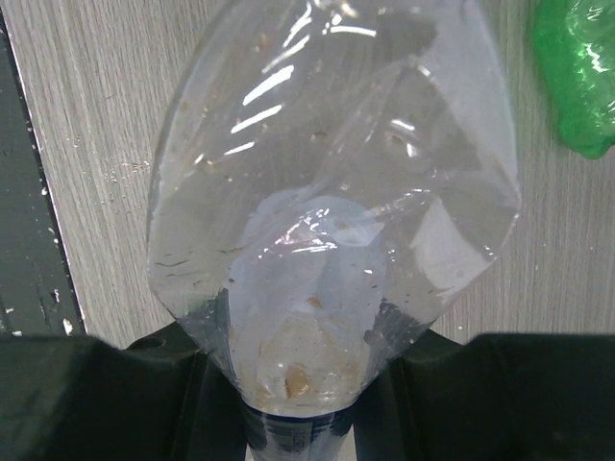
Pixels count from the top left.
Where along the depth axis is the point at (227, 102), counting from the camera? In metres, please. Around 0.249 meters
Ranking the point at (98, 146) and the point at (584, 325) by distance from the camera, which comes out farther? The point at (584, 325)
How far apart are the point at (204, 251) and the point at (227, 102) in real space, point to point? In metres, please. Around 0.101 meters
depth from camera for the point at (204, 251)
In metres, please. Around 0.257 meters
